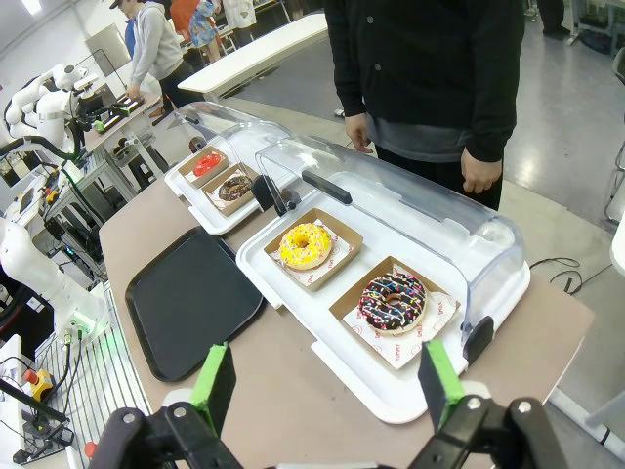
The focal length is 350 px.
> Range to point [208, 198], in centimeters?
85.1 cm.
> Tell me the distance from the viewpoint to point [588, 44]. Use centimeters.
230.5 cm.
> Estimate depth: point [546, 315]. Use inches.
16.0 in.
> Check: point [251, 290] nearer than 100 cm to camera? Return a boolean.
True
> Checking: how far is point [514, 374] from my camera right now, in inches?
14.8 in.
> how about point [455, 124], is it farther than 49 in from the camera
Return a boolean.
False
